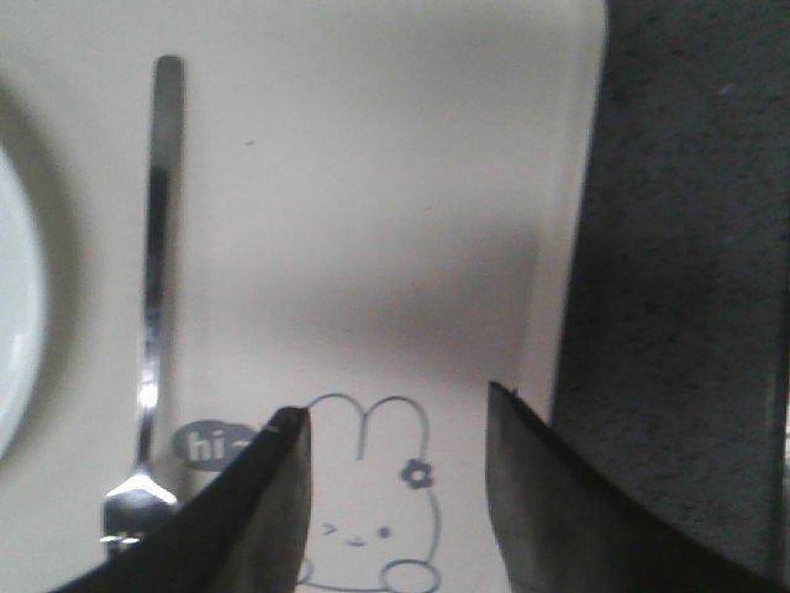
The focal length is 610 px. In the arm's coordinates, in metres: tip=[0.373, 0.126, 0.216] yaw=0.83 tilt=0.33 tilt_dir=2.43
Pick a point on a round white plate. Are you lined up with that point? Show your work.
Round white plate: at (20, 250)
Going straight down, the gripper lands at: (407, 365)
Error right in the image ≈ -0.128 m
Error up in the image ≈ 0.044 m
Image right, in the arm's axes = (cos(yaw), sin(yaw)) = (cos(0.83), sin(0.83)) = (0.675, 0.738)
Image up, in the arm's axes = (-sin(yaw), cos(yaw)) = (-0.738, 0.675)
Move = error right · image right + error up · image up = -0.128 · (0.675, 0.738) + 0.044 · (-0.738, 0.675) = (-0.119, -0.065) m
New position = tip + move = (0.373, 0.126) + (-0.119, -0.065) = (0.254, 0.061) m
Distance to move = √((-0.119)² + (-0.065)²) = 0.136 m
Lined up (within 0.02 m)? 0.136 ≥ 0.02, so no
